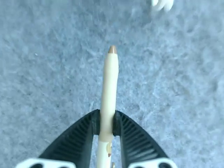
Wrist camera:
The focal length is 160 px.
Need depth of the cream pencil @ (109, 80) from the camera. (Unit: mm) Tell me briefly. It's roughly 118 mm from the lens.
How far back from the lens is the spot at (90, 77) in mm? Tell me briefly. The spot at (90, 77) sits about 155 mm away.
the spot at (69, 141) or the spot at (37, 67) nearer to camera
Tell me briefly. The spot at (69, 141), by the look of it.
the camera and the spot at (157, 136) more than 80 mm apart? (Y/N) Y.
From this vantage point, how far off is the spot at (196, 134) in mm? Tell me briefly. It's about 170 mm away.
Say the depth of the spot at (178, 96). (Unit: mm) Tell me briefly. 163 mm, roughly.
